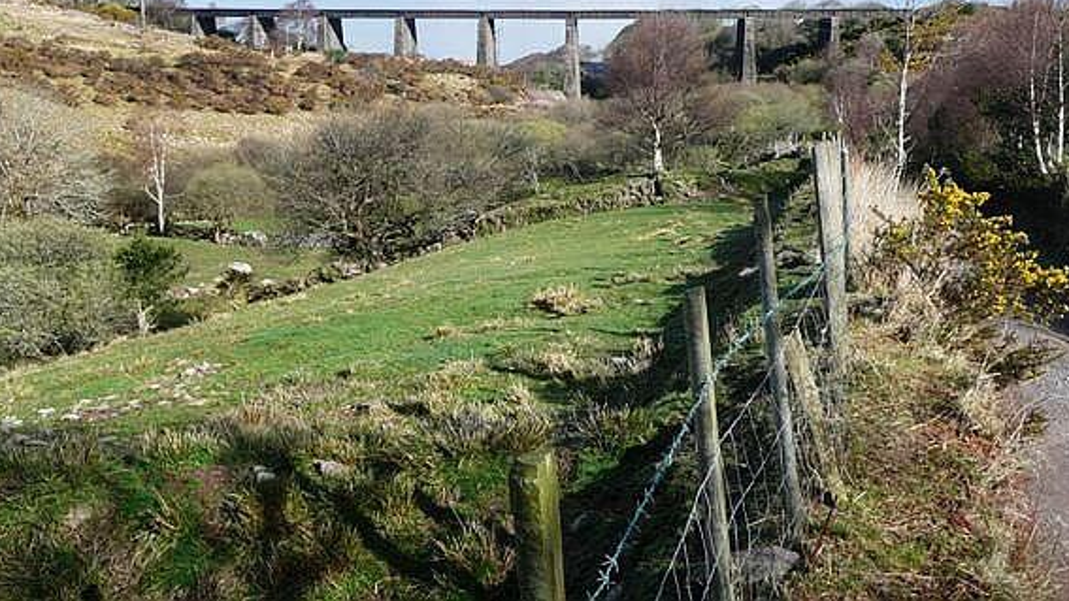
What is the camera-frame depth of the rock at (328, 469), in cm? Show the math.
Edge pixels: (312, 466), (349, 470)
Real span across the line of sight ≈ 28.2 cm
Apparent span = √((349 − 312)² + (470 − 466)²) = 37 px
Focal length ≈ 940 px
Distance from the camera = focal length × real span ÷ apparent span = 940 × 28.2 ÷ 37 = 716.4 cm
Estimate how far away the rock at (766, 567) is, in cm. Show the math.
Edge pixels: (734, 567), (800, 560)
Real span across the line of sight ≈ 32.5 cm
Apparent span = √((800 − 734)² + (567 − 560)²) = 66 px
Distance from the camera = focal length × real span ÷ apparent span = 940 × 32.5 ÷ 66 = 462.9 cm
